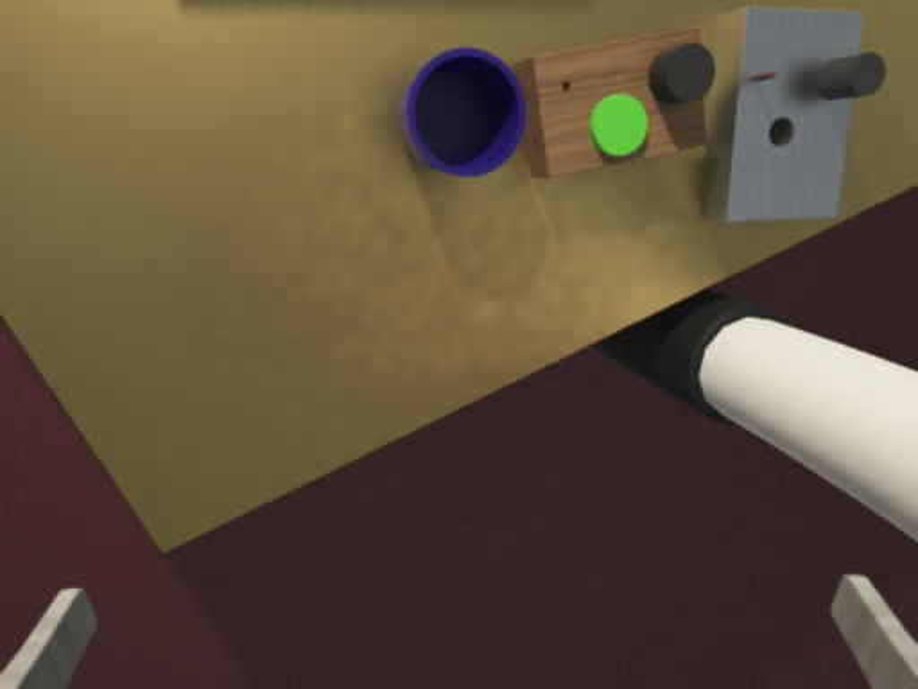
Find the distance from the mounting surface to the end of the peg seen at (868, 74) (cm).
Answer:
2.8
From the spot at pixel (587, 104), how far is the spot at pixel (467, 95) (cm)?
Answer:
7.1
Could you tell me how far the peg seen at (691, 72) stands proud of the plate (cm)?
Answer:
2.1
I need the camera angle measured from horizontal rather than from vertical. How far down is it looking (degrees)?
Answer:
70
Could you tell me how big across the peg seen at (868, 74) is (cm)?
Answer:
2.5
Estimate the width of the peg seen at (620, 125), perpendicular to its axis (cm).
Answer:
3.4
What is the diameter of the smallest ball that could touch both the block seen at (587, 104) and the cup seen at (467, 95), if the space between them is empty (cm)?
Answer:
1.7
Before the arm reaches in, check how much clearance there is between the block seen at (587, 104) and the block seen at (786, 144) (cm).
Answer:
2.0
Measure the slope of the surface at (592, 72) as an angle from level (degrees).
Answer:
0
